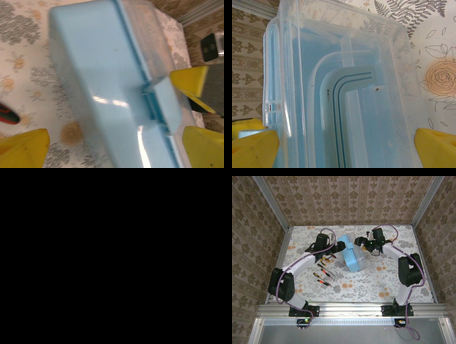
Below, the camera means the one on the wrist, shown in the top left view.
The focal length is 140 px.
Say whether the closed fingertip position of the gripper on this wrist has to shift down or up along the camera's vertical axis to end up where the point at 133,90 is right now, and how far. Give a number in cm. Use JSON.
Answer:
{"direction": "up", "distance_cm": 2.8}

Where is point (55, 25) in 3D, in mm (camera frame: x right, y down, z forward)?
(-52, -53, 122)

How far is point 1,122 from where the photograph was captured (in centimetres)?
18.3

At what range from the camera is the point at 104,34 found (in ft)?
0.44

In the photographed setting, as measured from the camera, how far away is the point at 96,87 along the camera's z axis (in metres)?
0.12

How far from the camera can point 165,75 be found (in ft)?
0.56

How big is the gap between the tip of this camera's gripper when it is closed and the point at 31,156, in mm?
52

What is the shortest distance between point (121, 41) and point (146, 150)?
11.5 centimetres

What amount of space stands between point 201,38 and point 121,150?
2.385ft

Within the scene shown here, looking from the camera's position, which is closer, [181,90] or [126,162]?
[126,162]

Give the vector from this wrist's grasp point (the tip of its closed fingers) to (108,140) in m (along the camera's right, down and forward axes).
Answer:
(-0.007, 0.018, 0.032)

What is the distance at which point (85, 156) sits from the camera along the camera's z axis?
0.804 ft

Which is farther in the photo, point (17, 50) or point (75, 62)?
point (17, 50)

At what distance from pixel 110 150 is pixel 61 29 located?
118 millimetres

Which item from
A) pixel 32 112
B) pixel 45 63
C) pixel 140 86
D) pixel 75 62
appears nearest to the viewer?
pixel 75 62

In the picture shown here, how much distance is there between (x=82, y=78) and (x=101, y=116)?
39mm

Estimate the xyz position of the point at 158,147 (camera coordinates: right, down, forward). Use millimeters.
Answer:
(47, 66, 143)

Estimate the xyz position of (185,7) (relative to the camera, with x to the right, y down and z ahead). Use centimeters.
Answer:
(32.8, -35.1, 61.4)

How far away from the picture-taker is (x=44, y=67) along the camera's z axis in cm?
23.2

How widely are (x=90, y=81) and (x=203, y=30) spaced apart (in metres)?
0.73

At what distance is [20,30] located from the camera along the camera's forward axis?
0.22m

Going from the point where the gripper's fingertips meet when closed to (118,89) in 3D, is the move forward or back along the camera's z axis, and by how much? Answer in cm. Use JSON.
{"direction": "forward", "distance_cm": 3.9}

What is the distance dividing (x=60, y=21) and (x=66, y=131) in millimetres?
183

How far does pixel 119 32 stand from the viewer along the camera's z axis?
14.0cm

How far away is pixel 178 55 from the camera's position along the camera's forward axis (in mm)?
580

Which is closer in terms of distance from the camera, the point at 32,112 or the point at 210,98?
the point at 210,98

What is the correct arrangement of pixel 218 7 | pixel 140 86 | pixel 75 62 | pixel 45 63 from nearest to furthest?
pixel 75 62 < pixel 140 86 < pixel 45 63 < pixel 218 7
